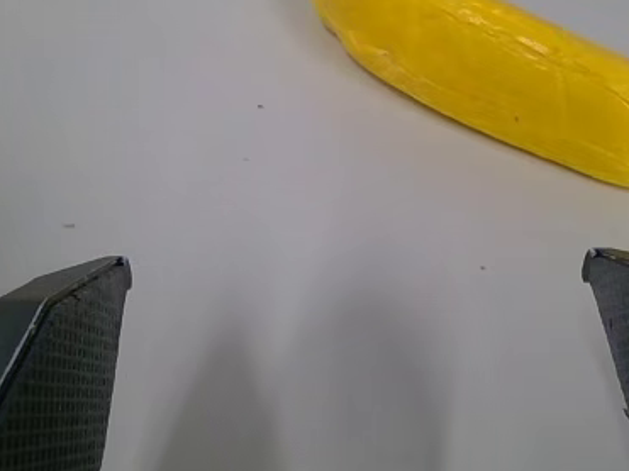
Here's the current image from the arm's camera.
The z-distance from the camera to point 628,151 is 7.0 inches.
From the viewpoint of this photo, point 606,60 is 6.9 inches away.
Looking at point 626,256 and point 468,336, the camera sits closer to point 626,256.
